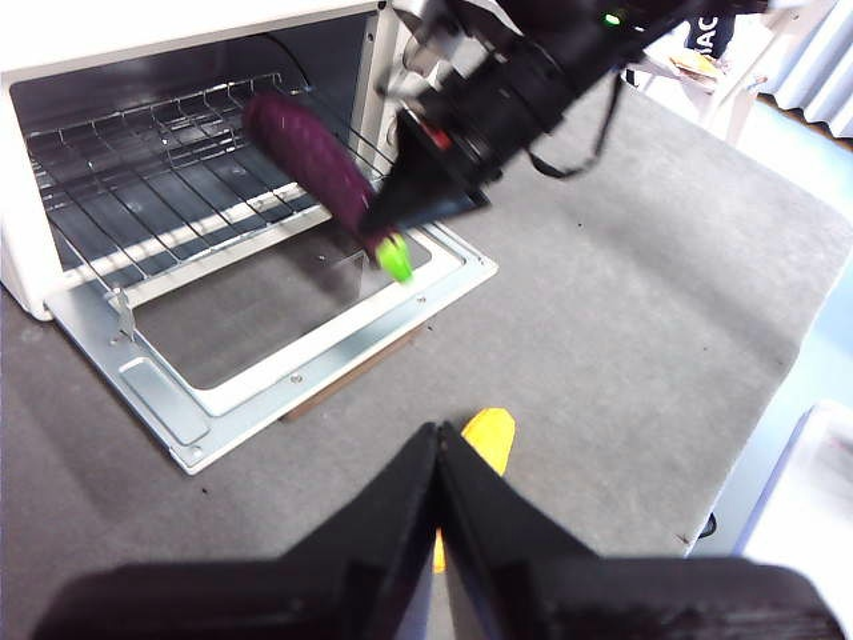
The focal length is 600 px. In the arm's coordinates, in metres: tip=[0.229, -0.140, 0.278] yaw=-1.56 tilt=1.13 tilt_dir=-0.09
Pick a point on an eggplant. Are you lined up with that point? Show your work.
Eggplant: pixel (311, 158)
Going straight down, the gripper lands: below the picture
Offset right in the picture ≈ -0.064 m
Offset up in the picture ≈ 0.321 m
Picture right, in the arm's axes = (cos(yaw), sin(yaw)) = (cos(-1.56), sin(-1.56)) = (0.011, -1.000)
Picture up, in the arm's axes = (-sin(yaw), cos(yaw)) = (1.000, 0.011)
Move = offset right × picture right + offset up × picture up = -0.064 × (0.011, -1.000) + 0.321 × (1.000, 0.011) = (0.320, 0.068) m
Goal = tip + move = (0.229, -0.140) + (0.320, 0.068) = (0.549, -0.072) m
Length of the move = √(0.320² + 0.068²) = 0.327 m
Lined up (within 0.02 m)? 0.327 ≥ 0.02, so no
